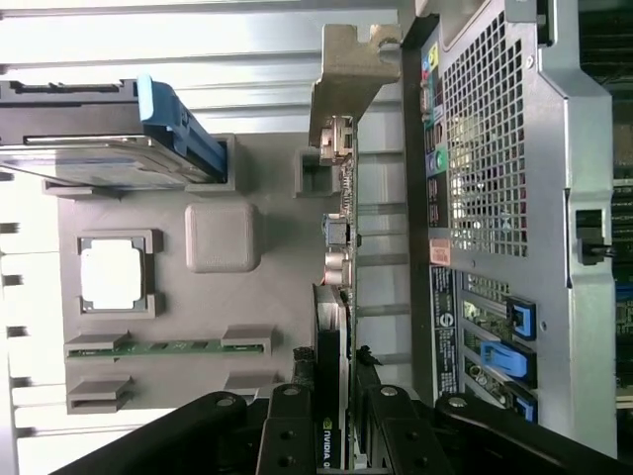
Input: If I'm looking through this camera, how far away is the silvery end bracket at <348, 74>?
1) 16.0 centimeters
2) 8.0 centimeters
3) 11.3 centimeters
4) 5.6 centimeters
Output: 3
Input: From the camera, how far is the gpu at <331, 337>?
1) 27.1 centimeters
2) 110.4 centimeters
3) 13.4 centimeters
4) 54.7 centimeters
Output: 3
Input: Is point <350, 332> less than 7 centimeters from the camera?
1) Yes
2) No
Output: 2
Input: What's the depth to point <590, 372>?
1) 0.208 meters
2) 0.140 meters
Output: 2
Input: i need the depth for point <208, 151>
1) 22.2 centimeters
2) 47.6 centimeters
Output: 1
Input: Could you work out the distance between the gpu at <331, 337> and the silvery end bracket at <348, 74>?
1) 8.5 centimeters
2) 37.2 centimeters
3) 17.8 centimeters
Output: 1
